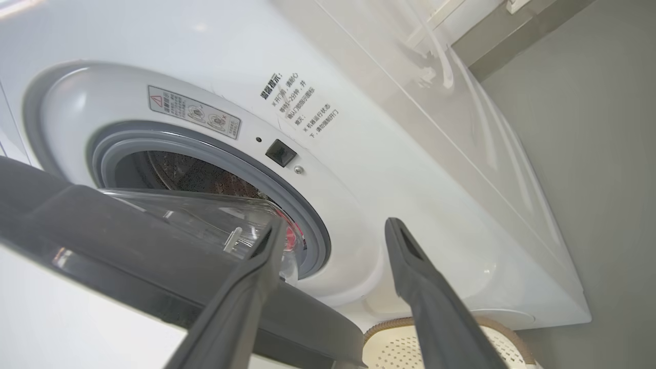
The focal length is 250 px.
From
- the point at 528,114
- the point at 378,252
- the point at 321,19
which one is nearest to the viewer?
the point at 321,19

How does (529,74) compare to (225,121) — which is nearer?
(225,121)

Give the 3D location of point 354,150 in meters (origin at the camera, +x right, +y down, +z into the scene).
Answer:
(0.020, -0.042, 0.191)

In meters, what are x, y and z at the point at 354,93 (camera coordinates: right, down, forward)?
(0.017, -0.072, 0.159)

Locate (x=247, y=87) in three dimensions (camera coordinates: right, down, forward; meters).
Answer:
(-0.055, -0.081, 0.171)

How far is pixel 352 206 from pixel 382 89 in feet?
0.407

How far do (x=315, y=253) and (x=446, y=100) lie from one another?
255 millimetres

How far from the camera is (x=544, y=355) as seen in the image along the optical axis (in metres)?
0.368

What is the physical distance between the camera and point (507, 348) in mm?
308

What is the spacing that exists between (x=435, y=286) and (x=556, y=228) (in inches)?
19.90

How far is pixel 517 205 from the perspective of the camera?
29.3 centimetres

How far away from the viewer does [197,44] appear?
0.156 meters

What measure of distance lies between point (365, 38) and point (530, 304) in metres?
0.370

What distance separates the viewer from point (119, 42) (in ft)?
0.539

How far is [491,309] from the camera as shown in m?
0.348

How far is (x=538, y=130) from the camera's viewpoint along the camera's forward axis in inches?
23.46

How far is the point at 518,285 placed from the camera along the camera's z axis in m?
0.287

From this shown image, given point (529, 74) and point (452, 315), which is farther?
point (529, 74)

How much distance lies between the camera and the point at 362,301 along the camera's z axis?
41.5cm

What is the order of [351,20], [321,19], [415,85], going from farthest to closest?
[415,85]
[351,20]
[321,19]

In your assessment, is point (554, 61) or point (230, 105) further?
point (554, 61)

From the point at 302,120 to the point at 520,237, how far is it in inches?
9.43

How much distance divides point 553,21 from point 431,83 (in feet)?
2.797
